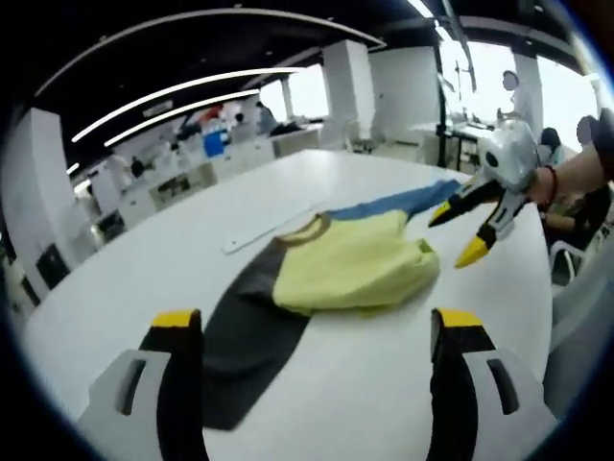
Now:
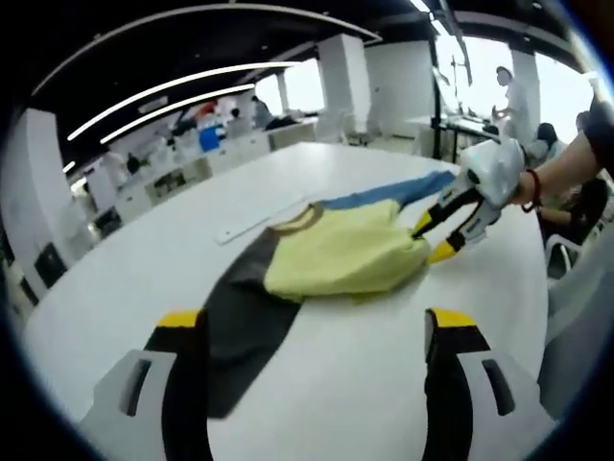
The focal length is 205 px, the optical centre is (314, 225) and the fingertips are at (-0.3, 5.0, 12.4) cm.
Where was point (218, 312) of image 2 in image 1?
[224, 324]
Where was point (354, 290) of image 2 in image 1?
[364, 303]
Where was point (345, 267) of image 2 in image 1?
[355, 280]
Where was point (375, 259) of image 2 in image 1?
[385, 273]
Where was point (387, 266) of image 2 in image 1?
[396, 279]
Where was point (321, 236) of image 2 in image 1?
[329, 248]
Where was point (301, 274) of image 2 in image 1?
[310, 286]
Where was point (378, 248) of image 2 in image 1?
[387, 261]
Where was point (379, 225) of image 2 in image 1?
[388, 236]
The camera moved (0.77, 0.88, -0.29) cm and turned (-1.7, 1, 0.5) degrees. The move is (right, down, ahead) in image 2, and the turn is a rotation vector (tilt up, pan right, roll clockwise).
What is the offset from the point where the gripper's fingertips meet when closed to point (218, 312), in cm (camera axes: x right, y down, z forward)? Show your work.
In image 1: (224, 324)
Lens distortion: too large to triangulate
Depth by eye ≈ 24.7 cm
Right of the camera ≈ -13.7 cm
Down from the camera ≈ 12.2 cm
From the fingertips = (right, down, depth) - fingertips = (-13.7, 12.2, 24.7) - (-0.3, 5.0, 12.4) = (-13.4, 7.2, 12.3) cm
Would the fingertips close on that exact spot? no
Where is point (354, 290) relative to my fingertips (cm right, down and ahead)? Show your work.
In image 1: (364, 303)
Lens distortion: small
Corrected for the turn = (364, 303) rotated by (1.7, -1, -0.5) degrees = (360, 295)
Shift in x = 360 - 354 = 6 px, too small to triangulate
Depth by eye ≈ 22.9 cm
Right of the camera ≈ 4.7 cm
Down from the camera ≈ 7.6 cm
From the fingertips = (right, down, depth) - fingertips = (4.7, 7.6, 22.9) - (-0.3, 5.0, 12.4) = (5.0, 2.6, 10.5) cm
Would the fingertips close on that exact spot? no
